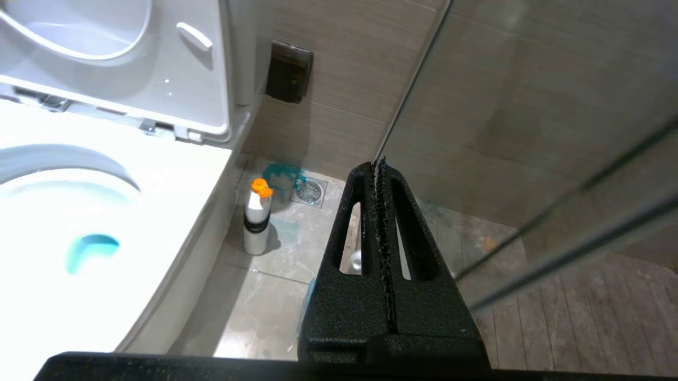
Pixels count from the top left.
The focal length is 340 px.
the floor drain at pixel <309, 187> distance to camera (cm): 106.7
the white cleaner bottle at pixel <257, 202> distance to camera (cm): 71.6
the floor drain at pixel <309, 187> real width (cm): 9.1
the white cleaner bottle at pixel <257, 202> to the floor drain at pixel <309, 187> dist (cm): 36.2
